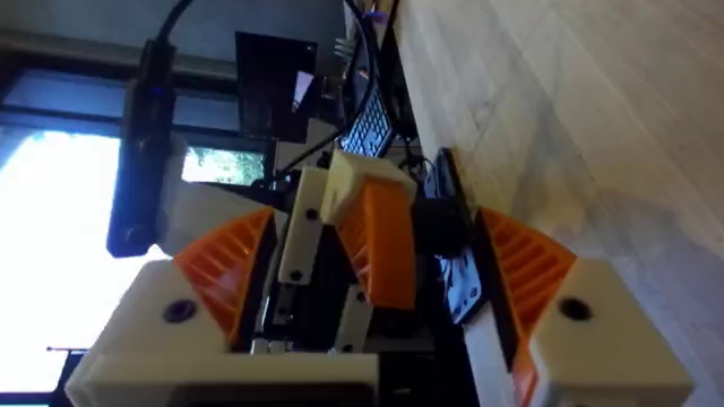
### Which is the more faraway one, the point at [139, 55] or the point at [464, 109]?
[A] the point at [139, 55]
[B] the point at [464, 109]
[A]

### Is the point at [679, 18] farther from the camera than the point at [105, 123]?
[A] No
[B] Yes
[A]

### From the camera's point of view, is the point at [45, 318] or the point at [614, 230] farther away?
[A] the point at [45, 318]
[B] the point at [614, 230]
[A]

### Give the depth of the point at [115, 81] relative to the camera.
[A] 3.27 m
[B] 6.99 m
[A]

